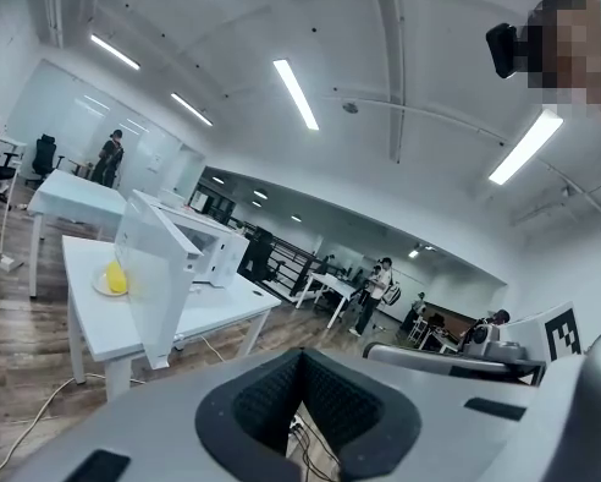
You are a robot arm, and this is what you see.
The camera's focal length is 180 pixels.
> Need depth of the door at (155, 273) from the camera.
29.8 centimetres
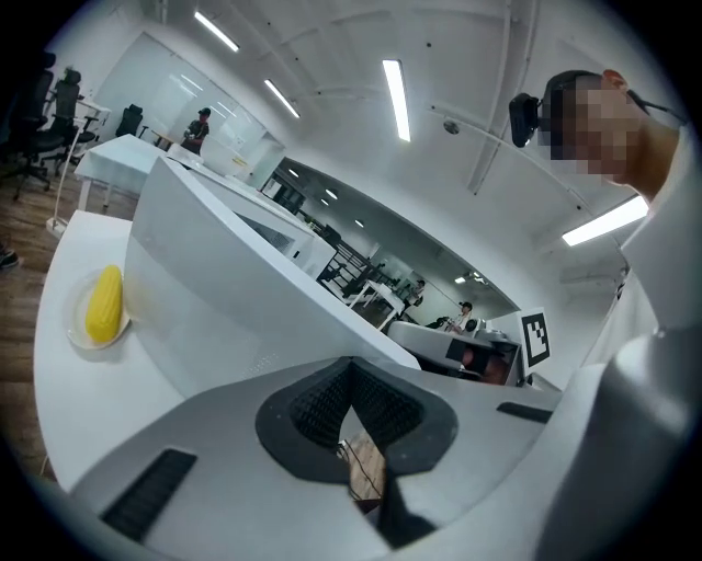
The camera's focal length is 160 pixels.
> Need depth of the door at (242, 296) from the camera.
10.9 centimetres
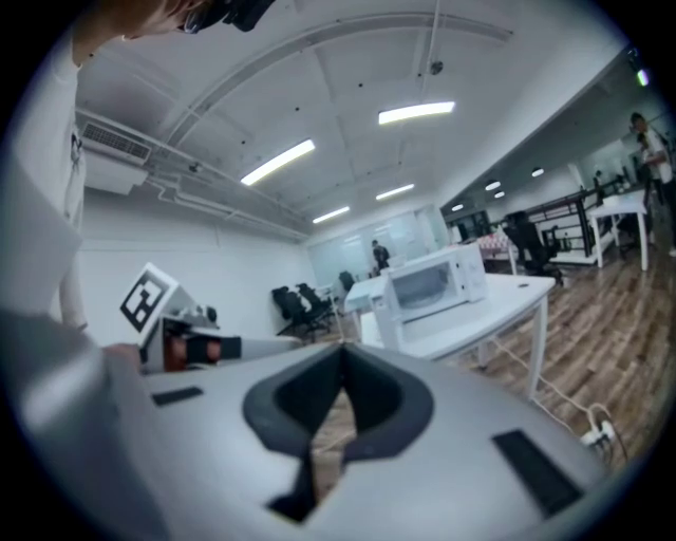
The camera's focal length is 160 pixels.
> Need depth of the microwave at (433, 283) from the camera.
84.0 centimetres
